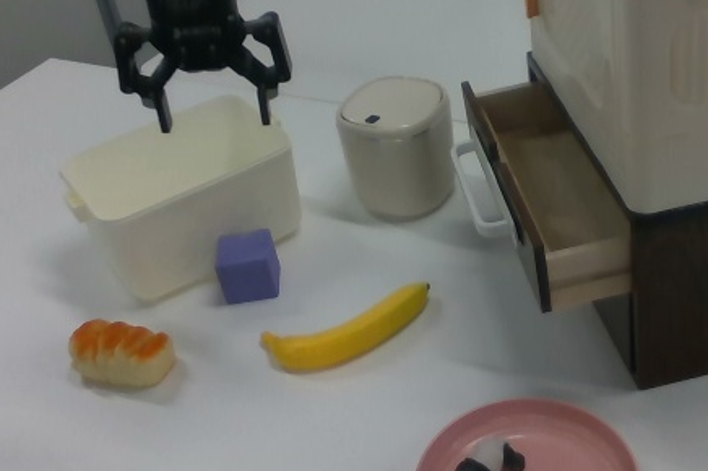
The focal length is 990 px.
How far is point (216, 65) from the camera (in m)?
0.88
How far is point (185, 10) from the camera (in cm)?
82.0
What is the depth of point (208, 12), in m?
0.83
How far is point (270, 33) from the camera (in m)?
0.86
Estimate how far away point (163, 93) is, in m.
0.91
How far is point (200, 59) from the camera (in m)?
0.87
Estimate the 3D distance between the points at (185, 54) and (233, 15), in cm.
5.4
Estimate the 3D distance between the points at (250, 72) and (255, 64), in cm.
2.0
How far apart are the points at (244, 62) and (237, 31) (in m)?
0.03
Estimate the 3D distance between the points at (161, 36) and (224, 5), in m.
0.07
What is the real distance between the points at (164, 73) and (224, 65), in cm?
5.3
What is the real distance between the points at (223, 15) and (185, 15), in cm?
3.3
